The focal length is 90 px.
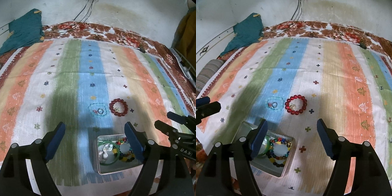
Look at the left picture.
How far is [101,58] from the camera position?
489 mm

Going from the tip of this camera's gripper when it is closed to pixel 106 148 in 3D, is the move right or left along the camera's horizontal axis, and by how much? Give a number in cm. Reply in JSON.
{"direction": "right", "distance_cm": 3.0}

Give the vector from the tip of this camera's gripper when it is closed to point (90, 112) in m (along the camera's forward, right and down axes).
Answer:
(0.169, -0.017, 0.011)

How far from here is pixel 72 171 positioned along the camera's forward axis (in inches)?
6.95

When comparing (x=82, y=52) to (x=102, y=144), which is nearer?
(x=102, y=144)

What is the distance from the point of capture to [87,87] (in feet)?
1.17

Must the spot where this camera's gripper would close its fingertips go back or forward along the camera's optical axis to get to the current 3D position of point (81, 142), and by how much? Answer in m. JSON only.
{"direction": "forward", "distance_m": 0.106}

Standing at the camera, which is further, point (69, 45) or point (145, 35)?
point (145, 35)

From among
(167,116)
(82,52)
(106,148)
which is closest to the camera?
(167,116)

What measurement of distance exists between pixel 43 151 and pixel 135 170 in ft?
0.88

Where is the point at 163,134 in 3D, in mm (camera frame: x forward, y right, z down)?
(295, 277, 152)

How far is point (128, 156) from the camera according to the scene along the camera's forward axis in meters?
0.23

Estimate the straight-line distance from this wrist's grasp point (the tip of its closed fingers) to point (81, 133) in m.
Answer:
0.14

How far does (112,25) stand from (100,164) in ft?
3.67

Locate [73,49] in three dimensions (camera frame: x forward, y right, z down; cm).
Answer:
(49.8, -14.9, -29.9)

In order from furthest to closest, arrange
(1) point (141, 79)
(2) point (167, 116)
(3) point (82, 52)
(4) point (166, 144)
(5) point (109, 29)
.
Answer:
(5) point (109, 29), (3) point (82, 52), (1) point (141, 79), (4) point (166, 144), (2) point (167, 116)

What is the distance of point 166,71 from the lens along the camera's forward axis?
64.4 centimetres

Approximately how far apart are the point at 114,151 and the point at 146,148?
0.644 feet

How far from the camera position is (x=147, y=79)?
0.48m

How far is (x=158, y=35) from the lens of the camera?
79.5cm

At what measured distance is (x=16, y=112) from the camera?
0.23 meters

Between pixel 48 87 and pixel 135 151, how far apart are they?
34.4 cm

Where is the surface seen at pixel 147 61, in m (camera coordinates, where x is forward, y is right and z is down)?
(0.625, 0.399, -0.292)

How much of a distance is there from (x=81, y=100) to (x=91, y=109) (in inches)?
1.86

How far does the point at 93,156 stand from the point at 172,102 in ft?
1.74

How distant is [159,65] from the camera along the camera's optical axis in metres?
0.66
